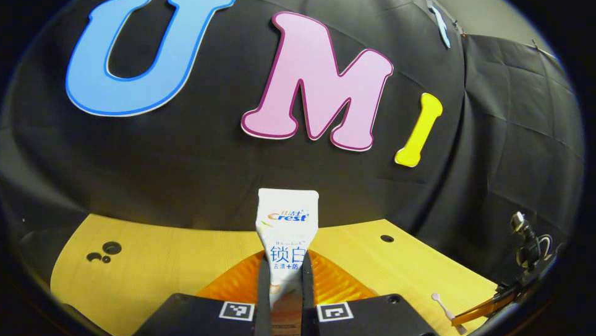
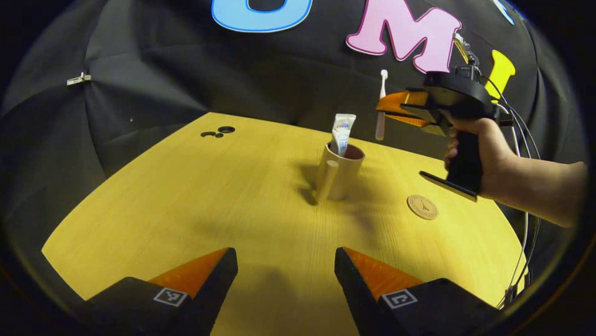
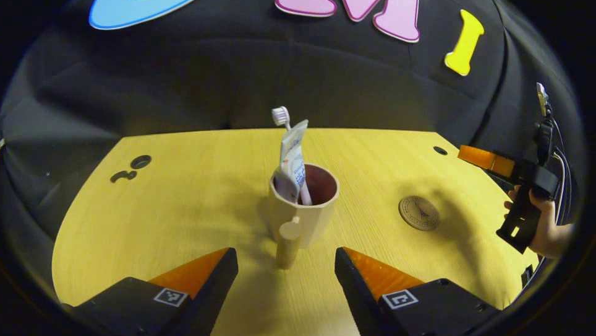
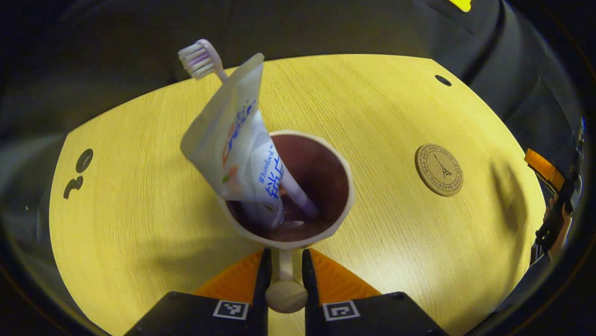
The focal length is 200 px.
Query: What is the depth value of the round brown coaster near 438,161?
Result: ~9.6 in
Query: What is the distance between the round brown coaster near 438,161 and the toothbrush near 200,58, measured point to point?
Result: ~12.3 in
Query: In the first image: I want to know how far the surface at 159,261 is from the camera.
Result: ~11.8 in
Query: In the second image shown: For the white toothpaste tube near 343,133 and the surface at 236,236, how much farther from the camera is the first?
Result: ~2.9 in
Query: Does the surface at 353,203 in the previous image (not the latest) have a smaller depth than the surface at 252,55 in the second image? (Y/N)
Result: Y
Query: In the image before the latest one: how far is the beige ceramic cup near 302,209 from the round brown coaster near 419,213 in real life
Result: ~10.2 in
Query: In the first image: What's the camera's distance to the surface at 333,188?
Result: ~21.1 in
